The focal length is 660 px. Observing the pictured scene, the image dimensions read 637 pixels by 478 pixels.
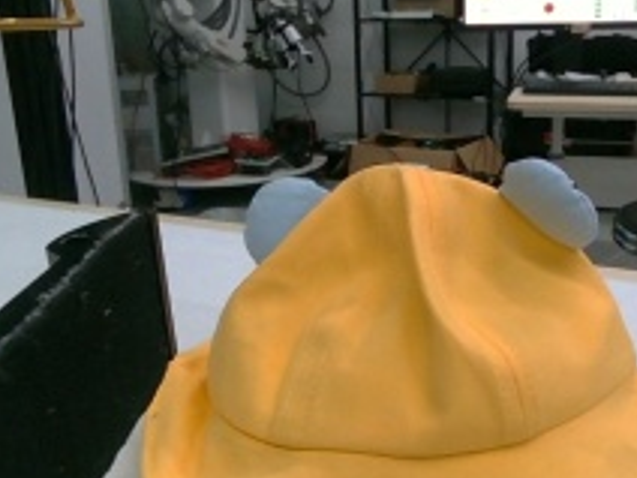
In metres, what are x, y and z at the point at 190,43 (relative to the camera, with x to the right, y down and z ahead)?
(-0.553, -0.864, 2.930)

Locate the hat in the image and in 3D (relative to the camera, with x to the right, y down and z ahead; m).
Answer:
(419, 380), at (0.035, 0.049, 0.227)

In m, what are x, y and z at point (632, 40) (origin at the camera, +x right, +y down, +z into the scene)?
(1.167, -0.738, 2.259)

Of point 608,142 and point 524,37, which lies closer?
point 608,142

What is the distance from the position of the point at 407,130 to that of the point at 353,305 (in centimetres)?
333.2

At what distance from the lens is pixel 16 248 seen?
22.84 inches

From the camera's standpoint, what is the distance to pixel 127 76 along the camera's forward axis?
129.25 inches

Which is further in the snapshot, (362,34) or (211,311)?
(362,34)

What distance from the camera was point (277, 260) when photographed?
27.7cm

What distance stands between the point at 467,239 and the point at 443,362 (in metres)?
0.06

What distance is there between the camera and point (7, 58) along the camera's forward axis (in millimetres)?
1512

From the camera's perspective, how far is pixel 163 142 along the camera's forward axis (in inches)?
135.73

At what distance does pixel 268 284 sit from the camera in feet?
0.91

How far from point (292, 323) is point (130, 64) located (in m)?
3.29

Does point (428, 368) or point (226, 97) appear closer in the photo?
point (428, 368)

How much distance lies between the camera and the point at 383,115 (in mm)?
3584

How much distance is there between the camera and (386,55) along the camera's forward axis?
353.9cm

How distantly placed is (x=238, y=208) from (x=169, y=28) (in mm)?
851
